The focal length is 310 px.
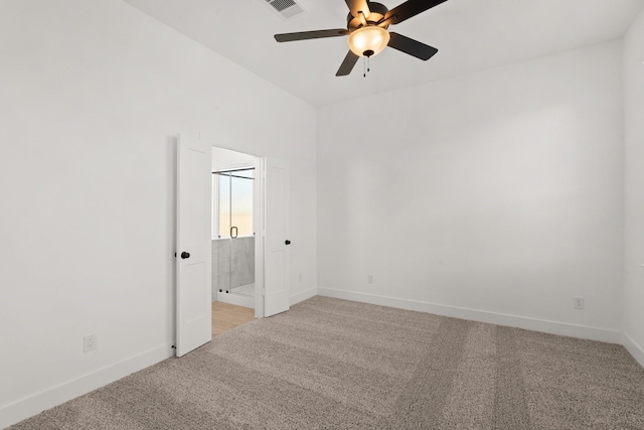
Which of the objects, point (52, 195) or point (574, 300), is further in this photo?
point (574, 300)

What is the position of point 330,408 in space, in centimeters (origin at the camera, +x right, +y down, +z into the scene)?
(6, 135, 214)

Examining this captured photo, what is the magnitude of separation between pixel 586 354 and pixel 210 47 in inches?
196

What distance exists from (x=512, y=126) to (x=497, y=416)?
316 cm

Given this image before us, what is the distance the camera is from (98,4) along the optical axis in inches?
97.2

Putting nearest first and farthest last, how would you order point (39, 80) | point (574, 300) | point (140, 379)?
point (39, 80), point (140, 379), point (574, 300)

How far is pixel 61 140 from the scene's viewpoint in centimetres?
225

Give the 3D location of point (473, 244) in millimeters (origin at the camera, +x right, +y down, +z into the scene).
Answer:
(1962, 378, 3961)

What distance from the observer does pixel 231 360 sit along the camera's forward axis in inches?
113

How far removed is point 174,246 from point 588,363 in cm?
403

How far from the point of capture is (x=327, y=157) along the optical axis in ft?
16.9

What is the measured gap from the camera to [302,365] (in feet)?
9.09

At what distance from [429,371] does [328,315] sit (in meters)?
1.70

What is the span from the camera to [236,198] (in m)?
5.89

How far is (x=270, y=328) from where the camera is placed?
367 centimetres

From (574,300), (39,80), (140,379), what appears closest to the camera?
(39,80)

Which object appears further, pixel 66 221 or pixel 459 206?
pixel 459 206

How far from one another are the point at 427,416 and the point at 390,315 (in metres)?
2.08

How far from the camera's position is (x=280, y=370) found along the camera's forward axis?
267 cm

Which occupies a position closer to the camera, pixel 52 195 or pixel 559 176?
pixel 52 195

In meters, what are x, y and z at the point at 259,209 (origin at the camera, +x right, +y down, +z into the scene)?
(-0.86, -0.07, 4.18)

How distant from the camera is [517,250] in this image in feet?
12.1

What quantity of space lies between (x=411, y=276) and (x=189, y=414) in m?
3.22
